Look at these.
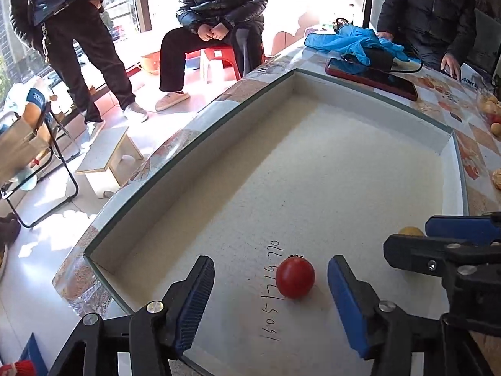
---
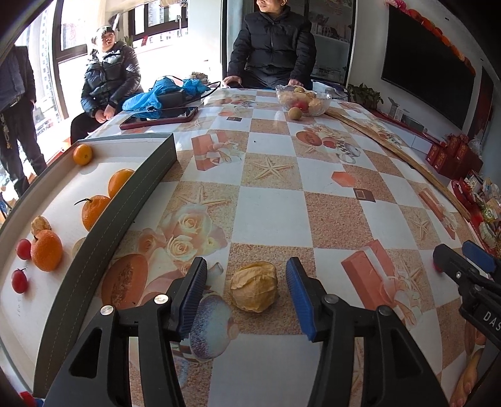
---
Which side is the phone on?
left
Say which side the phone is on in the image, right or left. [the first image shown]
right
